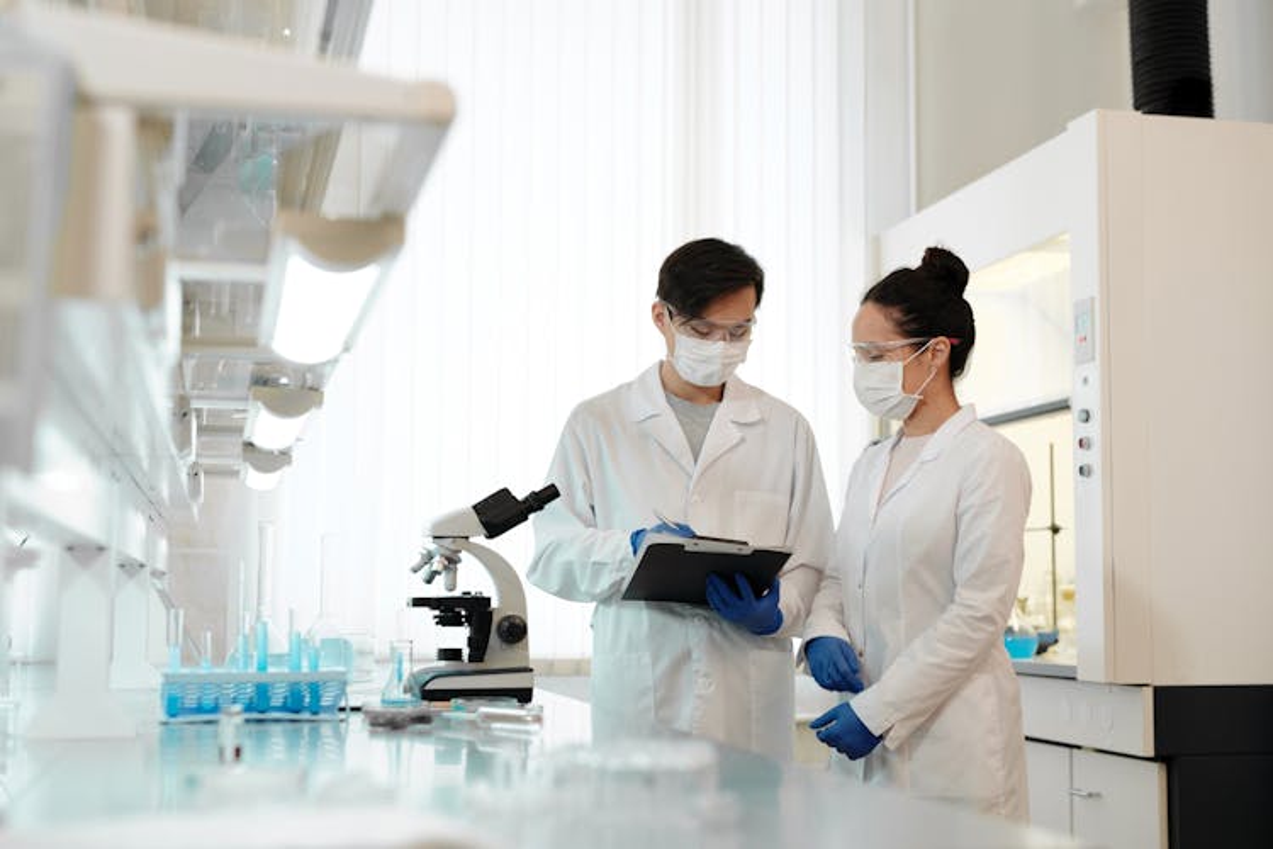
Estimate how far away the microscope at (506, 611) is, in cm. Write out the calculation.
Endpoints: (502, 487), (474, 699)
True size ~ 36.1 cm
Size in the image = sqrt((502 - 474)**2 + (699 - 487)**2) = 214 px
Focal length ~ 1390 px
Distance = focal length * true size / size in the image = 1390 * 36.1 / 214 = 234.5 cm
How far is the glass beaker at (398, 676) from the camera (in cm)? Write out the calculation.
Endpoints: (395, 641), (398, 703)
True size ~ 10.4 cm
Size in the image = sqrt((398 - 395)**2 + (703 - 641)**2) = 62 px
Distance = focal length * true size / size in the image = 1390 * 10.4 / 62 = 233.2 cm
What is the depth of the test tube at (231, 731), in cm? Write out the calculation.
Endpoints: (232, 705), (229, 765)
True size ~ 6.5 cm
Size in the image = sqrt((232 - 229)**2 + (765 - 705)**2) = 60 px
Distance = focal length * true size / size in the image = 1390 * 6.5 / 60 = 150.6 cm
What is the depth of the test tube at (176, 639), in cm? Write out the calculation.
Endpoints: (176, 608), (175, 670)
True size ~ 9.0 cm
Size in the image = sqrt((176 - 175)**2 + (670 - 608)**2) = 62 px
Distance = focal length * true size / size in the image = 1390 * 9.0 / 62 = 201.8 cm
